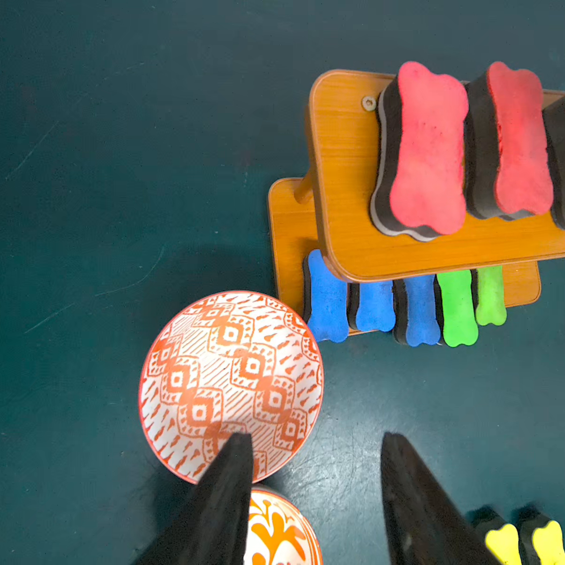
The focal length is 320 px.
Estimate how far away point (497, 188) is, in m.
0.144
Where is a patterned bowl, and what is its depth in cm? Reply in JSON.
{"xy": [233, 366], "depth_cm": 24.7}
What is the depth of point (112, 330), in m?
0.236
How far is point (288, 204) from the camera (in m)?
0.279
